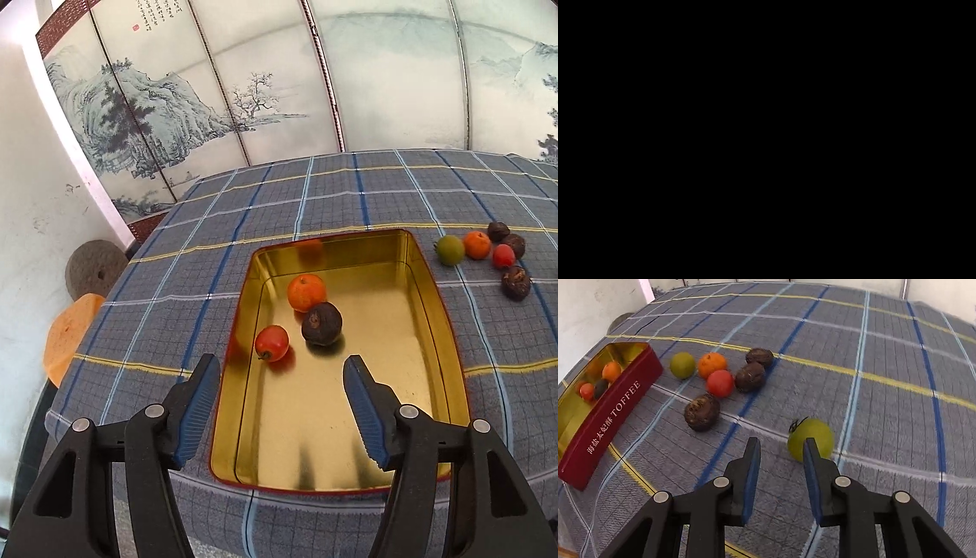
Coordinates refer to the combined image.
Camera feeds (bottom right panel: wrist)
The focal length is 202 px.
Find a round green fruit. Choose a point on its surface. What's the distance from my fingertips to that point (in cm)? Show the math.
Where the fingertips would meet: pixel (782, 448), depth ≈ 12.9 cm
Round green fruit: pixel (821, 434), depth ≈ 13.9 cm
Forward = object depth − fingertip depth = 13.9 − 12.9 = 1.0 cm
Right of the fingertips ≈ 2.8 cm
Down from the fingertips ≈ -0.7 cm
Straight-line distance = √(forward² + right² + down²) = √(1.0² + 2.8² + (-0.7)²) = 3.1 cm
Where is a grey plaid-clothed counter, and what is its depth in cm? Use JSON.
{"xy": [896, 415], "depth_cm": 18.2}
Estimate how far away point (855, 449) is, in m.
0.17
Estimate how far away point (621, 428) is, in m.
0.20
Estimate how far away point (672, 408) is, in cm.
21.6
